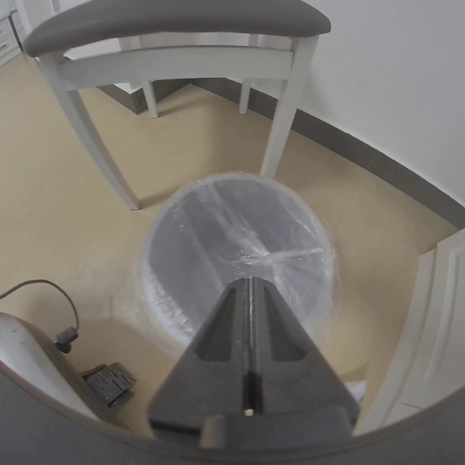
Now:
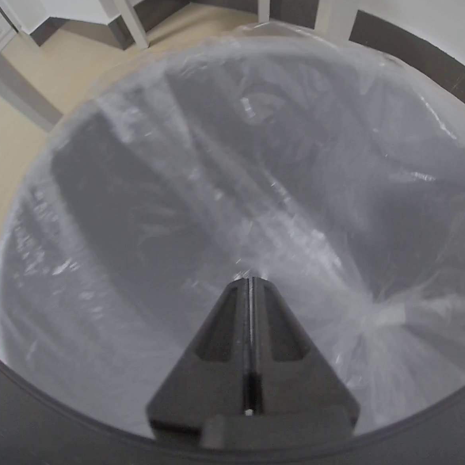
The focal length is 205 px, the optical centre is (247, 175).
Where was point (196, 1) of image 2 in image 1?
[195, 84]
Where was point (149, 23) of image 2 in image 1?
[160, 94]
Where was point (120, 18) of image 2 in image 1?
[141, 90]
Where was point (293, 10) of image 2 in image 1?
[262, 106]
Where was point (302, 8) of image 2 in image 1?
[267, 105]
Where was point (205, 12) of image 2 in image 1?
[202, 95]
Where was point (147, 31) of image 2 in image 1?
[158, 101]
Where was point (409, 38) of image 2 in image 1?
[337, 132]
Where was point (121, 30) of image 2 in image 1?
[138, 99]
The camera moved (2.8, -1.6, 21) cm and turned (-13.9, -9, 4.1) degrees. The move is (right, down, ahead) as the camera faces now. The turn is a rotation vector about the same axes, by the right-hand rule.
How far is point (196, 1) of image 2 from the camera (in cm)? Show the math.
In image 1: (195, 84)
Lens distortion: too large to triangulate
Depth by eye: about 52.9 cm
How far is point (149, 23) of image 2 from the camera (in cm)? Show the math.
In image 1: (160, 94)
Lens distortion: too large to triangulate
Depth by eye: about 48.6 cm
